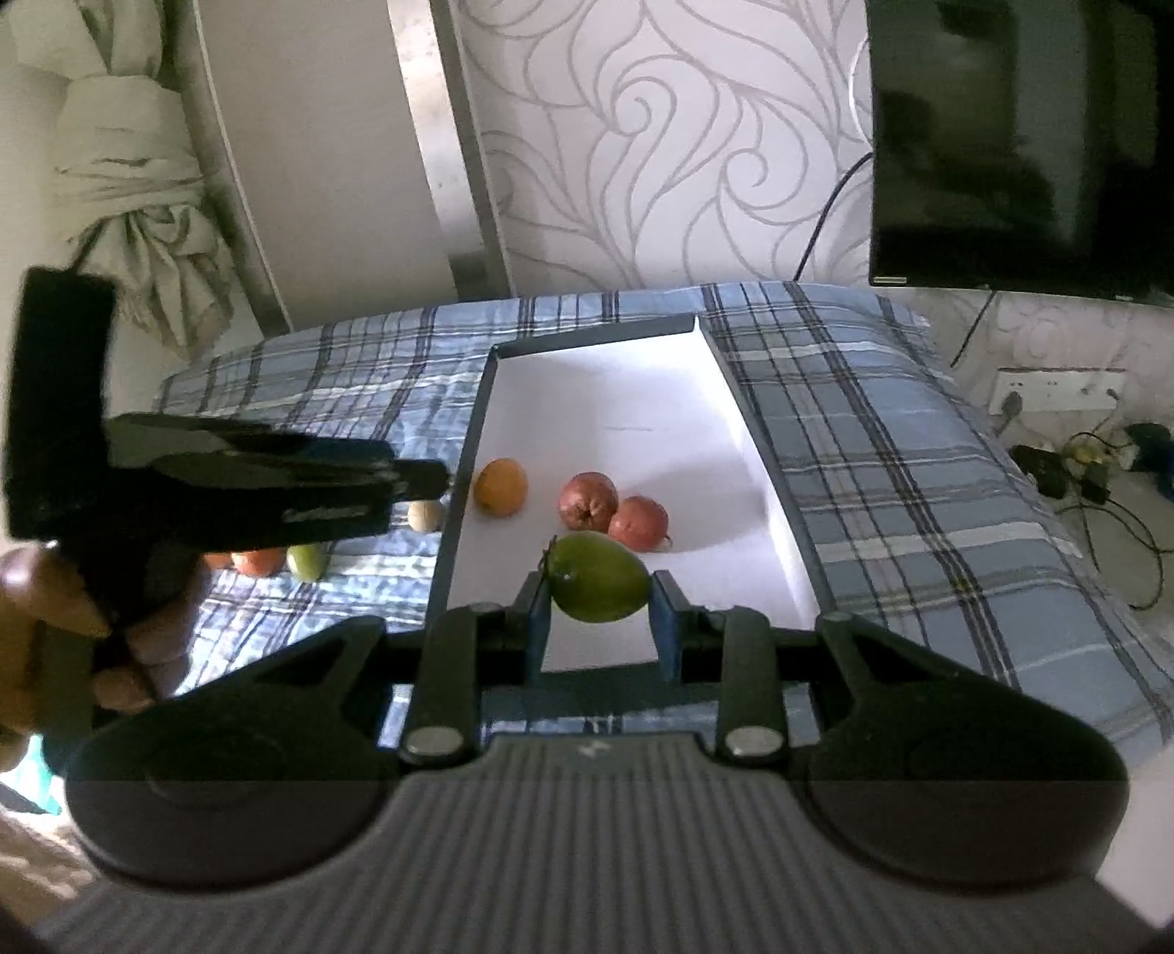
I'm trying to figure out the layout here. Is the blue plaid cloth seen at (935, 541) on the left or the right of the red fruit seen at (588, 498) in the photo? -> right
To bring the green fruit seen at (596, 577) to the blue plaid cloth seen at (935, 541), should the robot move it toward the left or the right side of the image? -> right
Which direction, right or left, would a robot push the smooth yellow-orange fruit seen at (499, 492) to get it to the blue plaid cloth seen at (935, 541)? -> right
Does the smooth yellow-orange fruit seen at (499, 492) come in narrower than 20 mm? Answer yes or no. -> no
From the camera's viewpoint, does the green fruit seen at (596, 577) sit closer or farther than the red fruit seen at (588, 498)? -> closer
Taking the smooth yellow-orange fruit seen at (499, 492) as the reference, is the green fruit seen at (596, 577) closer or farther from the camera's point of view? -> closer
